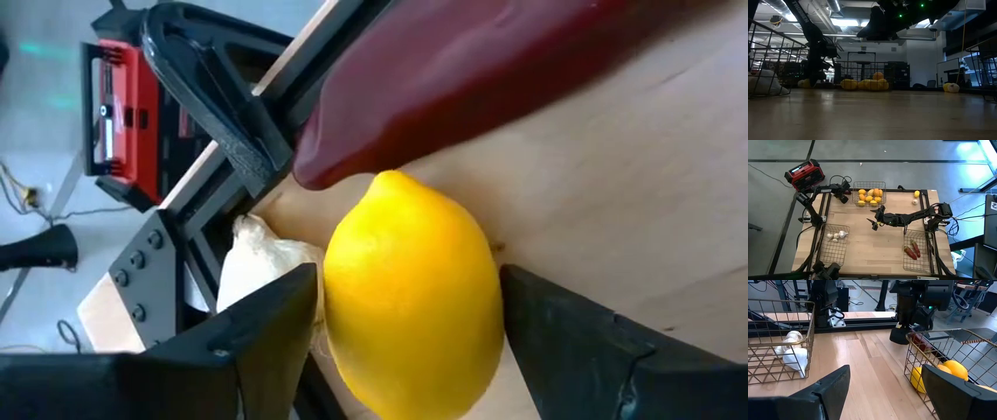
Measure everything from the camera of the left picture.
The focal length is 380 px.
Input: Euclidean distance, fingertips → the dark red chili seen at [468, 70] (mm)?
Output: About 58 mm
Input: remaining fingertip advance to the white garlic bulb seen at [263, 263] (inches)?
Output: About 0.5 in
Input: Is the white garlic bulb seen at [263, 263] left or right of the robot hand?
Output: Left
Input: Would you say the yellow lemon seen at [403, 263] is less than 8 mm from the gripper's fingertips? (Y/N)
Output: N
